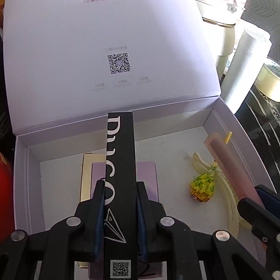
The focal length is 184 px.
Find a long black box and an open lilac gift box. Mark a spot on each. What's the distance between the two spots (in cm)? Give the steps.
Long black box: pixel (120, 164), depth: about 11.2 cm
Open lilac gift box: pixel (30, 176), depth: about 16.2 cm
Gap in the image plane: about 9.0 cm
Depth gap = 16.2 - 11.2 = 5.0 cm
Total distance = sqrt(gap in the image plane^2 + depth gap^2) = sqrt(9.0^2 + 5.0^2) = 10.3 cm
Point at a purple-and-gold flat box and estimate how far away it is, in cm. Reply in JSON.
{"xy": [149, 176], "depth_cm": 13.6}
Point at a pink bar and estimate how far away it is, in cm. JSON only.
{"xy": [230, 164], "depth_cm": 12.7}
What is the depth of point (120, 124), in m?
0.126
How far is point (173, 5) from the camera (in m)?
0.159
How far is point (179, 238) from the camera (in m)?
0.066
